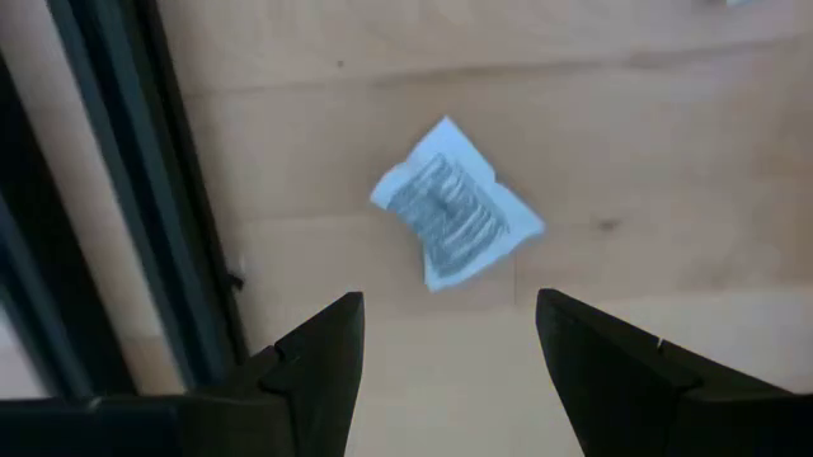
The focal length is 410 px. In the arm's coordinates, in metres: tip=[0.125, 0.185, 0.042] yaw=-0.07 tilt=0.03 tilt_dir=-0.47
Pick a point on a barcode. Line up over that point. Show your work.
Barcode: pixel (441, 203)
Spot straight below the gripper: (434, 245)
Offset right in the image ≈ 0.003 m
Offset up in the image ≈ 0.015 m
Image right, in the arm's axes = (cos(yaw), sin(yaw)) = (cos(-0.07), sin(-0.07)) = (0.998, -0.070)
Image up, in the arm's axes = (-sin(yaw), cos(yaw)) = (0.070, 0.998)
Move = offset right × image right + offset up × image up = 0.003 × (0.998, -0.070) + 0.015 × (0.070, 0.998) = (0.004, 0.015) m
Goal = tip + move = (0.125, 0.185) + (0.004, 0.015) = (0.129, 0.200) m
Distance to move = √(0.004² + 0.015²) = 0.016 m
Already lined up (within 0.02 m)? 0.016 < 0.02, so yes
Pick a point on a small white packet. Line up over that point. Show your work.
Small white packet: pixel (470, 220)
Spot straight below the gripper: (434, 245)
Offset right in the image ≈ 0.013 m
Offset up in the image ≈ 0.008 m
Image right, in the arm's axes = (cos(yaw), sin(yaw)) = (cos(-0.07), sin(-0.07)) = (0.998, -0.070)
Image up, in the arm's axes = (-sin(yaw), cos(yaw)) = (0.070, 0.998)
Move = offset right × image right + offset up × image up = 0.013 × (0.998, -0.070) + 0.008 × (0.070, 0.998) = (0.014, 0.007) m
Goal = tip + move = (0.125, 0.185) + (0.014, 0.007) = (0.139, 0.192) m
Distance to move = √(0.014² + 0.007²) = 0.016 m
Already lined up (within 0.02 m)? 0.016 < 0.02, so yes
